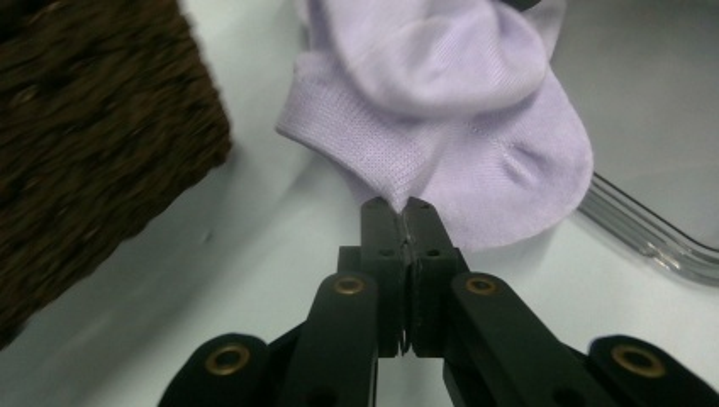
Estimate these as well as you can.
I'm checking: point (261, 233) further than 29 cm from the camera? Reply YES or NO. NO.
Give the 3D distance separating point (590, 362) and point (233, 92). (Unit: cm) Roughly 13.3 cm in a straight line.
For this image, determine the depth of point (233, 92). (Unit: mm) It's roughly 136 mm from the lens.
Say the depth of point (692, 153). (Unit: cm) Depth: 14.8 cm.
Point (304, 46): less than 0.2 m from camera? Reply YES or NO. YES.
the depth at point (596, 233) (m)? Roughly 0.129 m from the viewpoint.
